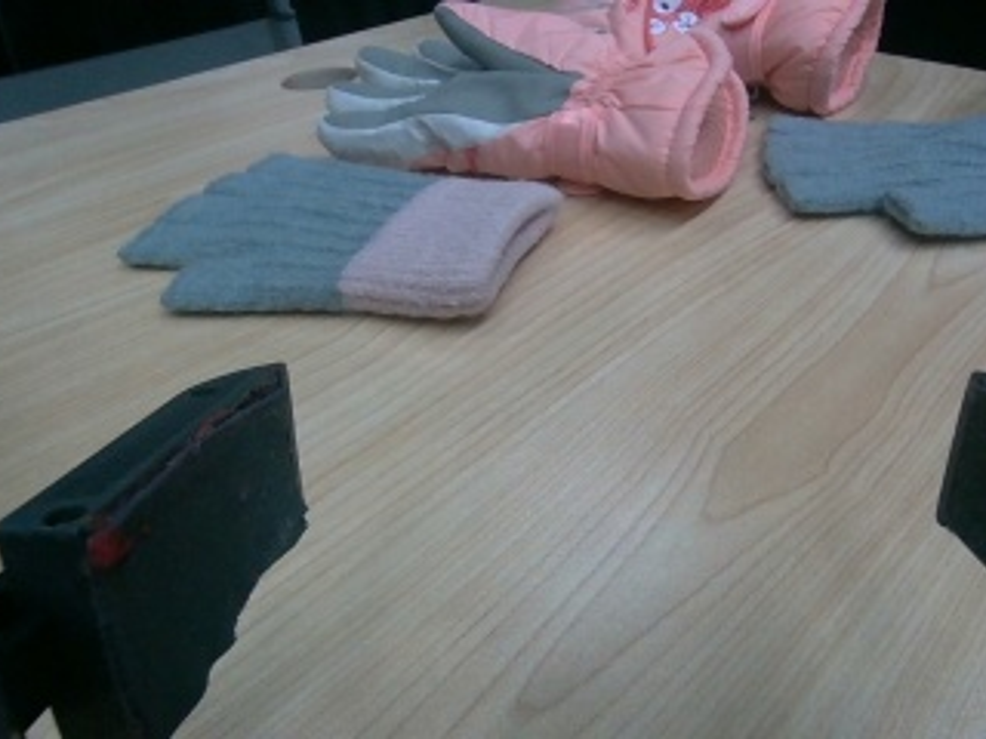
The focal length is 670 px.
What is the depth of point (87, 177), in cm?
32.9
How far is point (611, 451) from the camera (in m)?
0.17
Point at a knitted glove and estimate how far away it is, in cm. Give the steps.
Position in the image: (309, 235)
Edge pixels: (149, 230), (538, 240)
Size in pixels = √((538 − 149)² + (240 − 230)²) = 389 px
Physical size ≈ 15.4 cm
Depth = focal length × physical size ÷ size in pixels = 670 × 15.4 ÷ 389 = 26.5 cm
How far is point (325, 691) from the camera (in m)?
0.13
